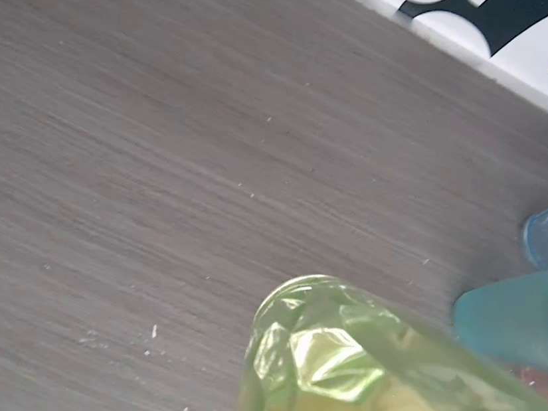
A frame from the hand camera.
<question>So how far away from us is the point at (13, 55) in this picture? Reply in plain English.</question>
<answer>The camera is separated from the point at (13, 55) by 37.7 cm.</answer>
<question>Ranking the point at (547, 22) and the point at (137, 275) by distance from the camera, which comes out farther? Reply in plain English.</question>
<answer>Comparing the point at (547, 22) with the point at (137, 275), the object at greater depth is the point at (547, 22).</answer>
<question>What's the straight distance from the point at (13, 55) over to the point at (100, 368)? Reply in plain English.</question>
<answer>The segment joining the point at (13, 55) and the point at (100, 368) has a length of 26.2 cm.</answer>
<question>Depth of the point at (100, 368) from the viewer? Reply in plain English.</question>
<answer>Seen from the camera, the point at (100, 368) lies at a depth of 33.7 cm.</answer>
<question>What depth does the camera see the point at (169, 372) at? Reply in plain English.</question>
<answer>The estimated depth of the point at (169, 372) from the camera is 35.4 cm.</answer>
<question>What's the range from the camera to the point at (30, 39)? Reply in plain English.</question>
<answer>The z-distance from the camera to the point at (30, 39) is 38.5 cm.</answer>
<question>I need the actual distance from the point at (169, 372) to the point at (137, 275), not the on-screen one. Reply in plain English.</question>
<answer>In the real scene, the point at (169, 372) and the point at (137, 275) are separated by 8.1 cm, point to point.</answer>
